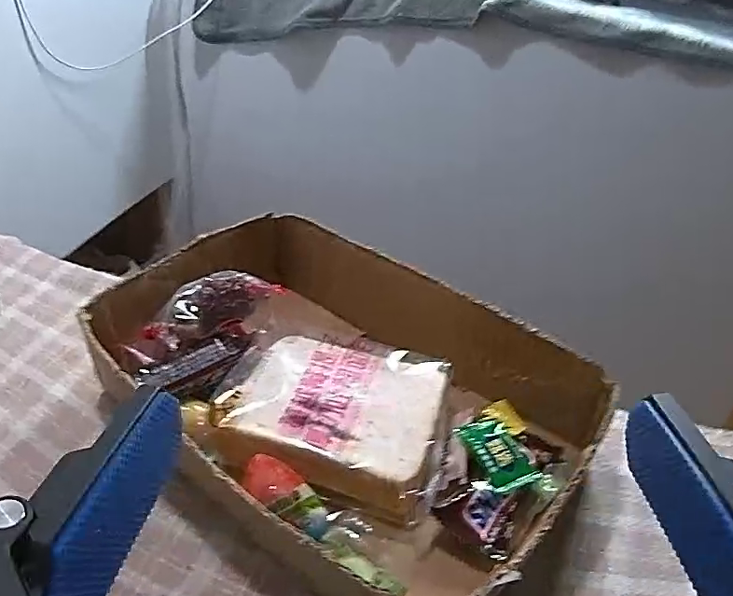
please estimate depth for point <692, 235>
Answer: 0.664 meters
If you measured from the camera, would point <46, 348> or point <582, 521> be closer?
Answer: point <582, 521>
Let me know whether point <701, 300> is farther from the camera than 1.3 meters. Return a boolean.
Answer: false
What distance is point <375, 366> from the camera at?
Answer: 0.303 meters
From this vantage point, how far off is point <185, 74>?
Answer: 0.769 meters
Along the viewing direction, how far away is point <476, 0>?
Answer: 0.592 meters
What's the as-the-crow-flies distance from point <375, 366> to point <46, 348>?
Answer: 0.234 meters
